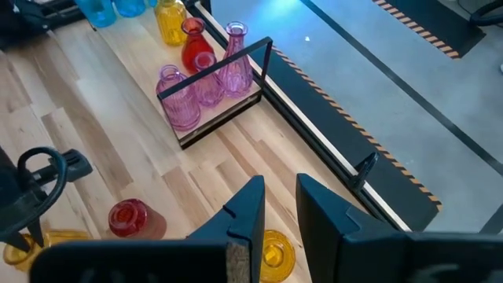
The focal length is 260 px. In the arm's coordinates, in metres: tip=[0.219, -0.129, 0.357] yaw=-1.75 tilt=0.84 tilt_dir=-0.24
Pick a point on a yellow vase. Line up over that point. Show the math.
Yellow vase: pixel (274, 251)
Spot straight below the gripper: (249, 252)
Error right in the picture ≈ 0.033 m
Error up in the picture ≈ -0.004 m
Picture right, in the arm's axes = (cos(yaw), sin(yaw)) = (cos(-1.75), sin(-1.75)) = (-0.178, -0.984)
Picture up, in the arm's axes = (-sin(yaw), cos(yaw)) = (0.984, -0.178)
Move = error right × picture right + error up × picture up = 0.033 × (-0.178, -0.984) + (-0.004) × (0.984, -0.178) = (-0.010, -0.032) m
Target = tip + move = (0.219, -0.129) + (-0.010, -0.032) = (0.209, -0.161) m
Distance to move = √((-0.010)² + (-0.032)²) = 0.034 m
Already lined up (within 0.02 m)? 0.034 ≥ 0.02, so no
